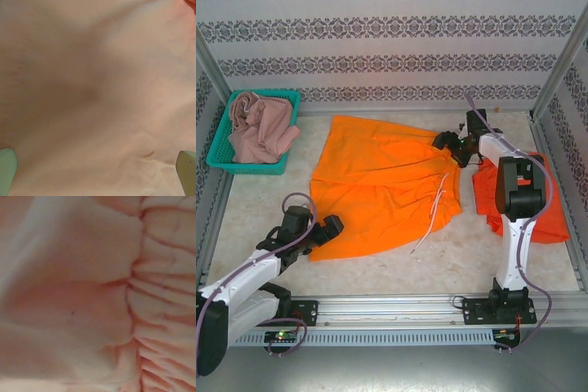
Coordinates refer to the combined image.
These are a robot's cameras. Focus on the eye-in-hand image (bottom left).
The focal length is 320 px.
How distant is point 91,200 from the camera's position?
87 millimetres

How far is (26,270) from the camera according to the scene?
90 millimetres

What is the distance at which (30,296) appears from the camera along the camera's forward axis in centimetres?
9.2

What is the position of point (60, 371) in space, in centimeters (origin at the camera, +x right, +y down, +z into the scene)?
(-1.1, 2.3, 9.3)

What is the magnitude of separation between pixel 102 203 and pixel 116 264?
0.054ft

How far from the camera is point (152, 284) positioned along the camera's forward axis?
0.086m

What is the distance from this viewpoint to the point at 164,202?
0.083 meters

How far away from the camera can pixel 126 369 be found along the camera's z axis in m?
0.091

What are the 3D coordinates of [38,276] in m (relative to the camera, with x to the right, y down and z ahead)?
(-0.017, -0.005, 0.090)

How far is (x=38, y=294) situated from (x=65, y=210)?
2.4 cm

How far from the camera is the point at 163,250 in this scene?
0.276 feet

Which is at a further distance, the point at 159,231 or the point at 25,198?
the point at 25,198

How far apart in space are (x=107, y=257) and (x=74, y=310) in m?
0.017

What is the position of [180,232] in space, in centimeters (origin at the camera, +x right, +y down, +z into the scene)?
(1.9, -1.4, 8.3)

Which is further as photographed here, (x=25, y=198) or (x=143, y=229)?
(x=25, y=198)

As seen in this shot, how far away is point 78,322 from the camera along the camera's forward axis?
0.294 ft

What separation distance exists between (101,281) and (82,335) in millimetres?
16

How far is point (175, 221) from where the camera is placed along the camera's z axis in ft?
0.273

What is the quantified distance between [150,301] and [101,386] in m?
0.029

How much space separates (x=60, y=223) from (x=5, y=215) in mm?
32
